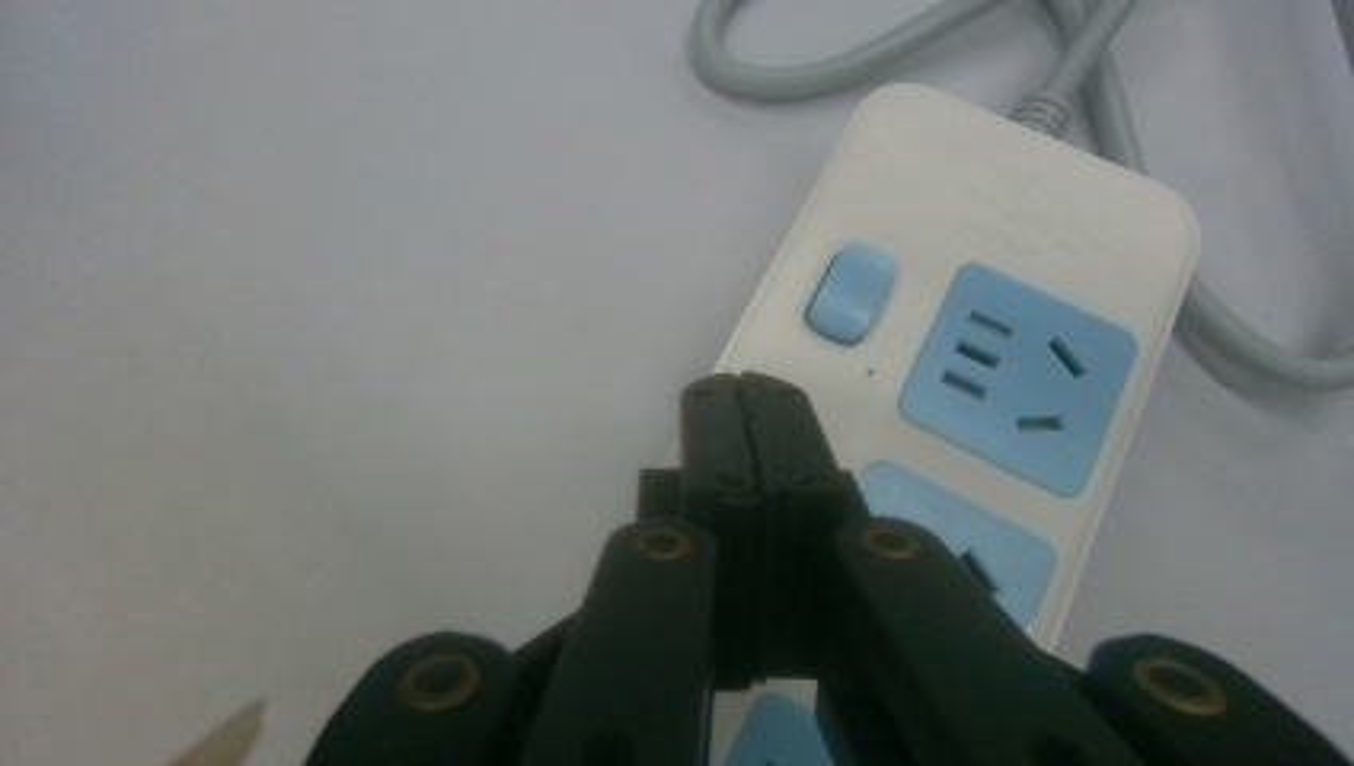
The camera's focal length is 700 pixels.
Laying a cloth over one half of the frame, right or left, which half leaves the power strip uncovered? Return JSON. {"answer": "left"}
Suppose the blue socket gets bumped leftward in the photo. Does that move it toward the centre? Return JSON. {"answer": "yes"}
